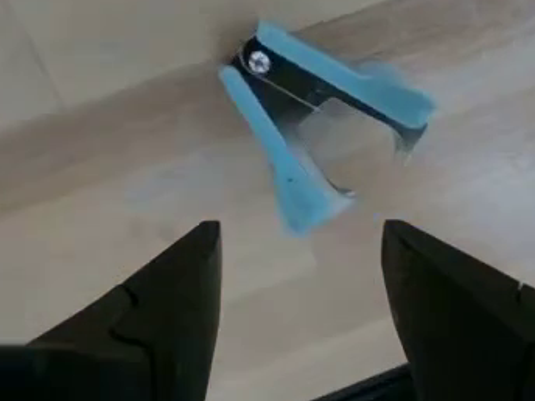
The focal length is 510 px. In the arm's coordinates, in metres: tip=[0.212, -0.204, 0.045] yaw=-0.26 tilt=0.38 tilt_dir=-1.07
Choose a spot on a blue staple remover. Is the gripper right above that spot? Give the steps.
Blue staple remover: at (282, 76)
Going straight down, the gripper lands at: (263, 162)
Error right in the image ≈ 0.006 m
Error up in the image ≈ 0.020 m
Image right, in the arm's axes = (cos(yaw), sin(yaw)) = (cos(-0.26), sin(-0.26)) = (0.966, -0.257)
Image up, in the arm's axes = (-sin(yaw), cos(yaw)) = (0.257, 0.966)
Move = error right × image right + error up × image up = 0.006 × (0.966, -0.257) + 0.020 × (0.257, 0.966) = (0.011, 0.018) m
Target = tip + move = (0.212, -0.204) + (0.011, 0.018) = (0.223, -0.186) m
Distance to move = √(0.011² + 0.018²) = 0.021 m
Lined up (within 0.02 m)? 0.021 ≥ 0.02, so no
